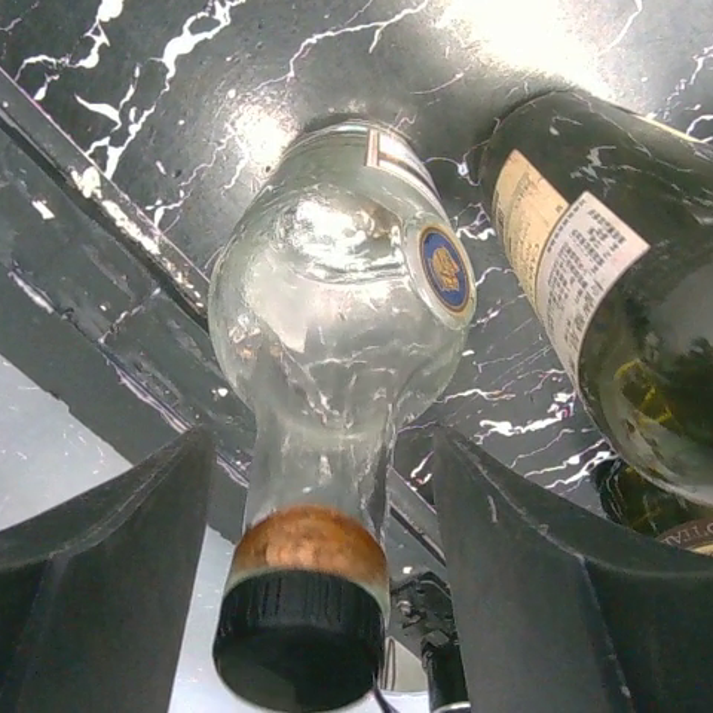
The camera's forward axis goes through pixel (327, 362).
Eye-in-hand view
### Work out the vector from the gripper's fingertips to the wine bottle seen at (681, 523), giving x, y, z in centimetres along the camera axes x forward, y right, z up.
(17.0, 19.7, -6.9)

